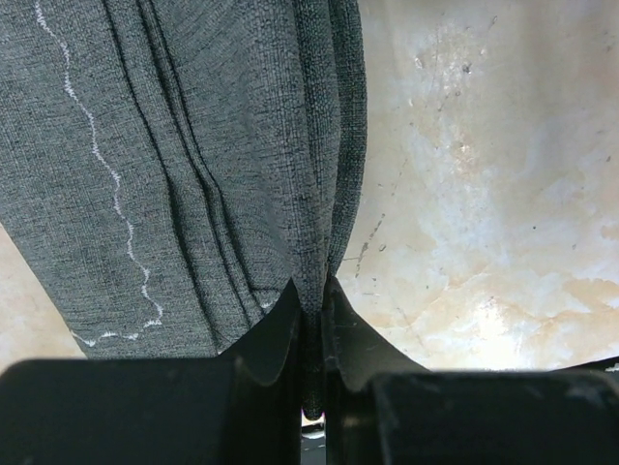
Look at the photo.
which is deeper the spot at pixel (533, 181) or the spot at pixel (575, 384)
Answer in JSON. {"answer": "spot at pixel (533, 181)"}
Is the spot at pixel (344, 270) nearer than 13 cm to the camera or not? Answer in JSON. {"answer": false}
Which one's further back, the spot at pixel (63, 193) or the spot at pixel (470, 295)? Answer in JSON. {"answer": "spot at pixel (470, 295)"}
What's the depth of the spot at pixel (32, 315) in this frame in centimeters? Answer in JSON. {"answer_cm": 19.9}
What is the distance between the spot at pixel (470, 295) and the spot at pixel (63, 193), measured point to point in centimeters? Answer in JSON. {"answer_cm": 18.3}
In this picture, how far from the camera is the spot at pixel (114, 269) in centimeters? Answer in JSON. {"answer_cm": 18.2}
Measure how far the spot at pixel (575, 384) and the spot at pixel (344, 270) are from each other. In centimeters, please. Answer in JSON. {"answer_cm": 15.8}
